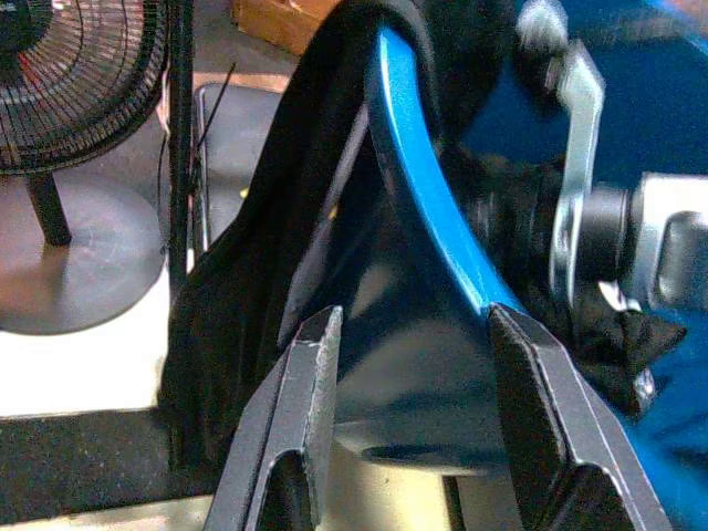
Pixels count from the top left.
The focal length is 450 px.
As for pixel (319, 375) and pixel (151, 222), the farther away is pixel (151, 222).
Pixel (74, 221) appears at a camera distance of 0.73 m.
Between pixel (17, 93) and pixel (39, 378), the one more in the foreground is pixel (17, 93).
